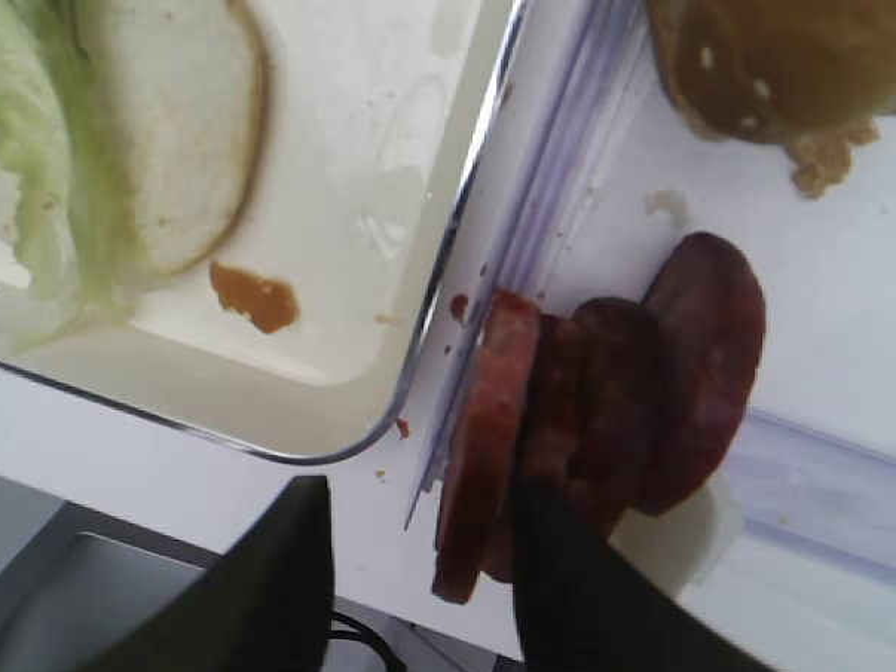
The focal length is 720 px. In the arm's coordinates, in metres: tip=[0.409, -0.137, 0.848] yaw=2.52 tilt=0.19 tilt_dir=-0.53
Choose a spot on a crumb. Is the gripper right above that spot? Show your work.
Crumb: pixel (458, 305)
Spot straight below the gripper: (432, 505)
Offset right in the image ≈ -0.006 m (measured in the arm's xy plane; from this camera angle, the point appears right of the landing spot)
Offset up in the image ≈ 0.010 m
Image right, in the arm's axes = (cos(yaw), sin(yaw)) = (cos(2.52), sin(2.52)) = (-0.813, 0.582)
Image up, in the arm's axes = (-sin(yaw), cos(yaw)) = (-0.582, -0.813)
Move = offset right × image right + offset up × image up = -0.006 × (-0.813, 0.582) + 0.010 × (-0.582, -0.813) = (-0.001, -0.012) m
Goal = tip + move = (0.409, -0.137) + (-0.001, -0.012) = (0.408, -0.149) m
Length of the move = √((-0.001)² + (-0.012)²) = 0.012 m
Lined up (within 0.02 m)? 0.012 < 0.02, so yes
